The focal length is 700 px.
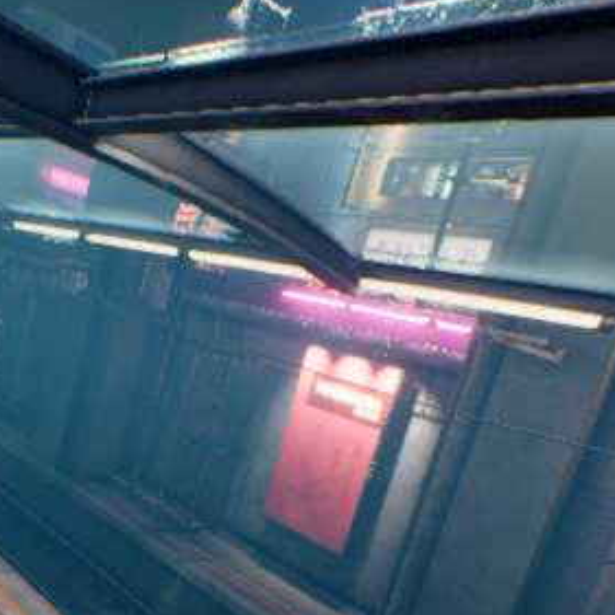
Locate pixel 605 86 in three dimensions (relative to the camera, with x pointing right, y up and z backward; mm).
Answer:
(818, 590, -2450)

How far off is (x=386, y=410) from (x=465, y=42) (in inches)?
528

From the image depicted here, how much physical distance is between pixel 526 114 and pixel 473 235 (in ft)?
98.2

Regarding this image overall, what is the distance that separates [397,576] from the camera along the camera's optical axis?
13045mm

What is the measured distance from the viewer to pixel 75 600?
14.5 metres

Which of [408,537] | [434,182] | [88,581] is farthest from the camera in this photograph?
[434,182]

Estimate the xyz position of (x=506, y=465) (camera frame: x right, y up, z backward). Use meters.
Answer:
(3.11, -2.64, -11.88)

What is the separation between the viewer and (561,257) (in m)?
12.2

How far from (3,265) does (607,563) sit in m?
26.7

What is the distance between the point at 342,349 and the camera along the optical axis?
58.2 ft

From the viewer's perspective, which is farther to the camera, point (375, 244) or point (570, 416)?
point (375, 244)

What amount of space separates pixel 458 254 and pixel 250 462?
54.9 feet

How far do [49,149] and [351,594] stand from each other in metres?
29.5

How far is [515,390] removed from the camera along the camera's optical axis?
12.1 metres

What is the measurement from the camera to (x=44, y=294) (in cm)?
2740

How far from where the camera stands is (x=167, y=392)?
21.6m

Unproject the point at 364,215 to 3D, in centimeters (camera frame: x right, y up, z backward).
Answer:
(229, 385, -3576)

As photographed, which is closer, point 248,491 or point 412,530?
point 412,530

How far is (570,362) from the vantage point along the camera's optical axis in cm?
1174

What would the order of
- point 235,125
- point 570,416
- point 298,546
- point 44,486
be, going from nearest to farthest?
point 235,125 < point 570,416 < point 298,546 < point 44,486

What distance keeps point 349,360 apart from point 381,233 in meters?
19.1

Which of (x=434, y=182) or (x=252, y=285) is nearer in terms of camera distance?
(x=252, y=285)

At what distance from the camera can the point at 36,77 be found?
14.0 feet
